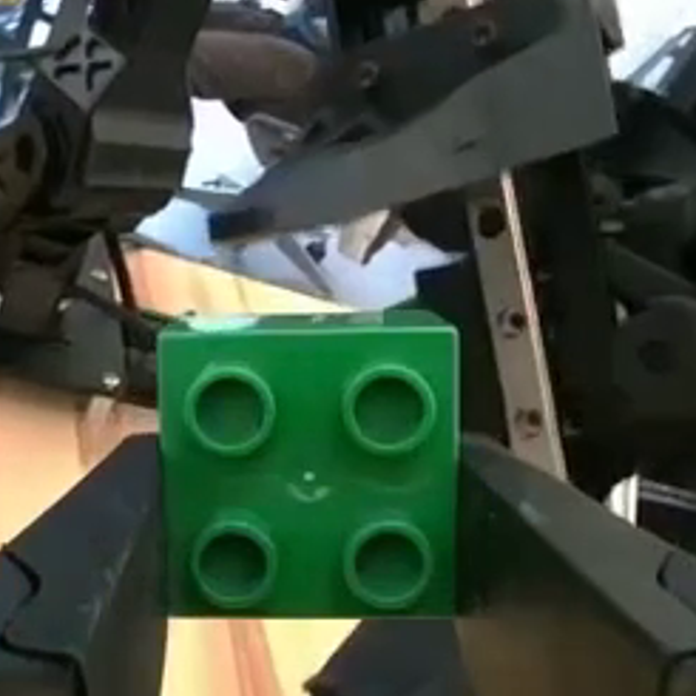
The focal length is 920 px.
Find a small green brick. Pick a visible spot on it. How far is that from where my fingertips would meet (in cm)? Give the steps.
Where the fingertips would meet: pixel (315, 482), depth ≈ 11.0 cm
Small green brick: pixel (308, 484), depth ≈ 9.9 cm
Forward = object depth - fingertip depth = 9.9 - 11.0 = -1.1 cm
Right of the fingertips ≈ -0.2 cm
Down from the fingertips ≈ -0.2 cm
Distance = √(forward² + right² + down²) = √((-1.1)² + (-0.2)² + (-0.2)²) = 1.1 cm
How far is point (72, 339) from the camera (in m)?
0.508
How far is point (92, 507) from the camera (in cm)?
8.4
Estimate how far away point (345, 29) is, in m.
0.201
